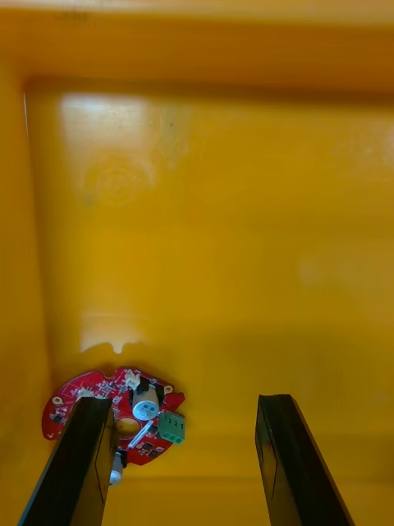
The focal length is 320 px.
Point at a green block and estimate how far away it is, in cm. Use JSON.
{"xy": [172, 428], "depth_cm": 20.6}
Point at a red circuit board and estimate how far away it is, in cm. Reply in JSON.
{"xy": [57, 412], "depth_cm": 20.2}
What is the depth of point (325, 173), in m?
0.179
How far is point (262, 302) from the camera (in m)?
0.200
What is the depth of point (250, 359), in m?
0.211
